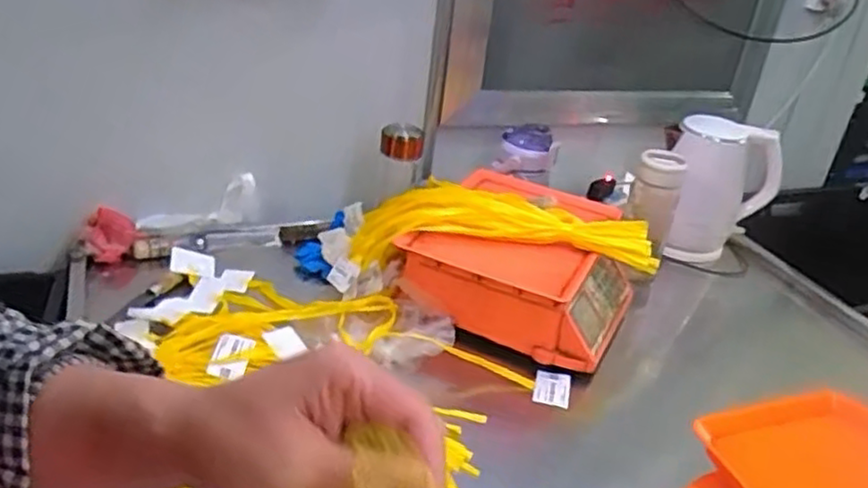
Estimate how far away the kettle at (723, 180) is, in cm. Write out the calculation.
Edges: (708, 114), (708, 262)
True size ≈ 24.8 cm
Size in pixels = 262 - 114 = 148 px
Focal length ≈ 710 px
Distance = focal length × true size / size in pixels = 710 × 24.8 / 148 = 119.0 cm
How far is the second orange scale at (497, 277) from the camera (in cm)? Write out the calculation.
Edges: (394, 239), (615, 334)
True size ≈ 33.8 cm
Size in pixels = √((615 - 394)² + (334 - 239)²) = 241 px
Distance = focal length × true size / size in pixels = 710 × 33.8 / 241 = 99.6 cm
